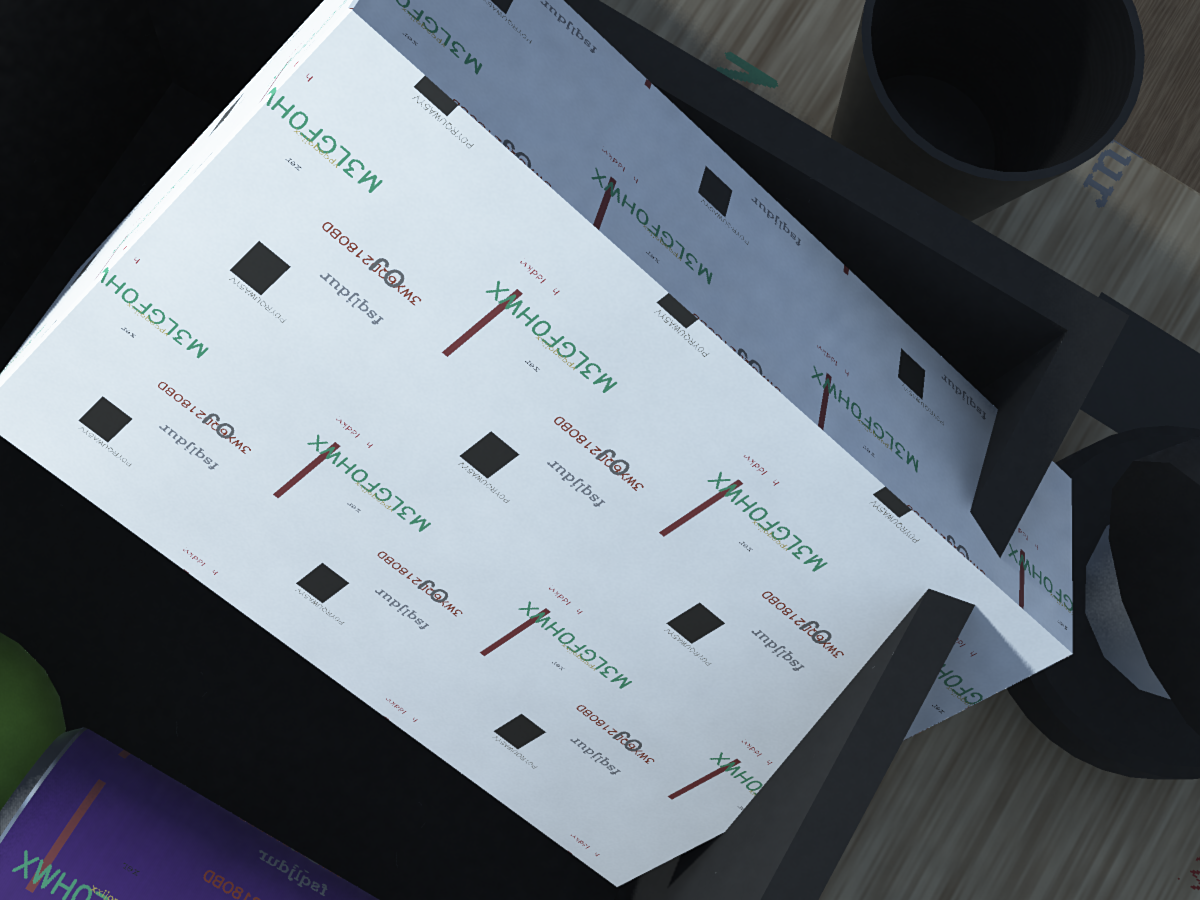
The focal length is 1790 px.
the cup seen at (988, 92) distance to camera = 65.4 cm
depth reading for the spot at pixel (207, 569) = 44.9 cm
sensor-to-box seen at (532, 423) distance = 39.8 cm
